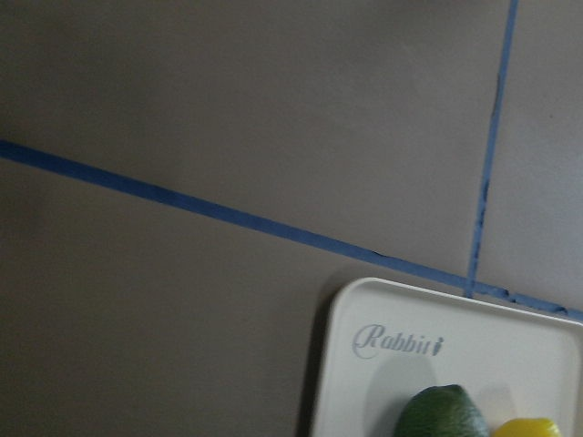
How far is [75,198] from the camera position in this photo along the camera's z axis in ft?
0.839

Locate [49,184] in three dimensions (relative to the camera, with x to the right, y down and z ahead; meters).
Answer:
(-0.143, -0.022, 0.250)

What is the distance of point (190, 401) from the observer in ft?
0.917

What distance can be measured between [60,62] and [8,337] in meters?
0.164

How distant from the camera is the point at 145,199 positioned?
0.272m

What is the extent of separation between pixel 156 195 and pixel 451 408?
0.849 ft

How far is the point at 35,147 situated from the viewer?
0.248 meters

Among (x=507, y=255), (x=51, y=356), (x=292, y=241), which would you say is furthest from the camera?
(x=507, y=255)

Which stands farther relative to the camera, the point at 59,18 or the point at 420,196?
the point at 420,196

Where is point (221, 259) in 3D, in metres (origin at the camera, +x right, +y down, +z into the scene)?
(-0.048, 0.026, 0.290)

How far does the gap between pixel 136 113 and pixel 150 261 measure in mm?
95

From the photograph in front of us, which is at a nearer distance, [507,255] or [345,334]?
[345,334]

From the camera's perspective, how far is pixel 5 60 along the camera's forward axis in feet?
0.796

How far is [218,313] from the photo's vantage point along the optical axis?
288 mm

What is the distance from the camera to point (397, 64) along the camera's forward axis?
1.163 feet

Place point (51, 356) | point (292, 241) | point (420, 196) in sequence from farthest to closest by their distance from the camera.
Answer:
point (420, 196)
point (292, 241)
point (51, 356)

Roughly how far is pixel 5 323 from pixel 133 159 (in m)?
0.119

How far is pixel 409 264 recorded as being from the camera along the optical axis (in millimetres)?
355

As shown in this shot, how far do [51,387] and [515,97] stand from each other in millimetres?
448

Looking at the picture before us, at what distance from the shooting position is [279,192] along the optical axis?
0.309 meters

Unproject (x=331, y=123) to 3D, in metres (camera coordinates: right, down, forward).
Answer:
(0.030, -0.076, 0.328)

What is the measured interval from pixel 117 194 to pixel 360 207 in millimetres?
179

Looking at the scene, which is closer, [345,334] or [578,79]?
[345,334]
